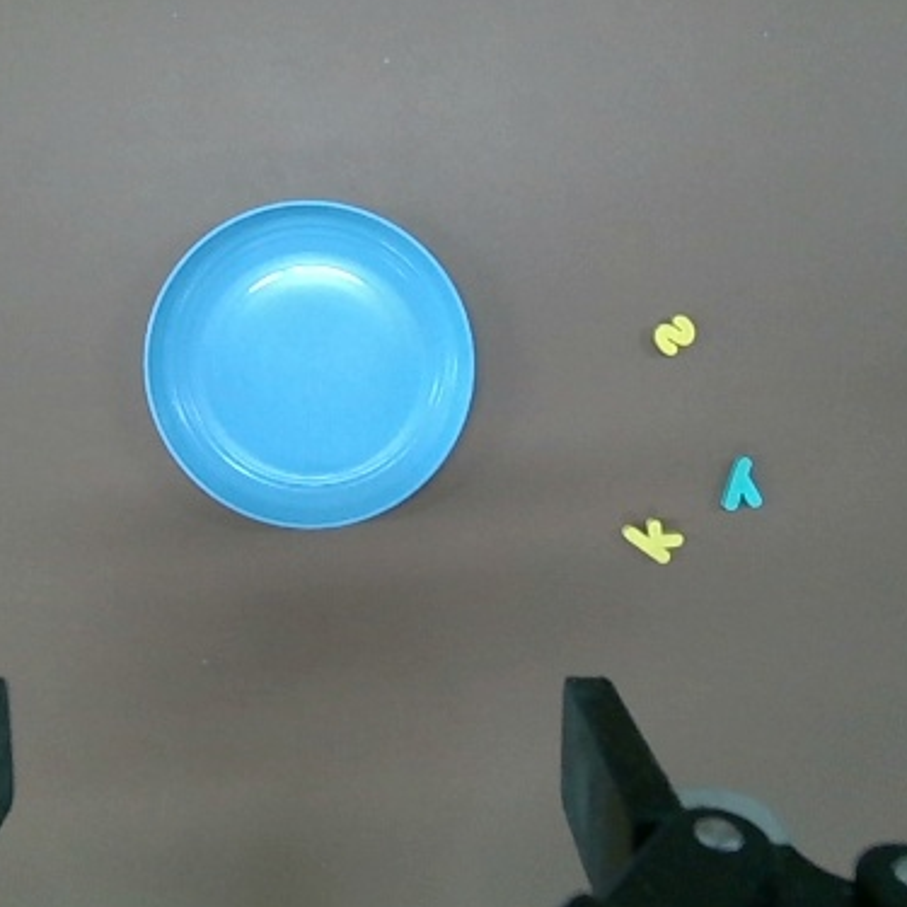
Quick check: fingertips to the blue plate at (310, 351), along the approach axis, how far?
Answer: 16.5 inches
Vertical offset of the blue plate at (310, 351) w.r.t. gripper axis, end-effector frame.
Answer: 0.8 inches up
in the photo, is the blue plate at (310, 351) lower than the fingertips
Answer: no
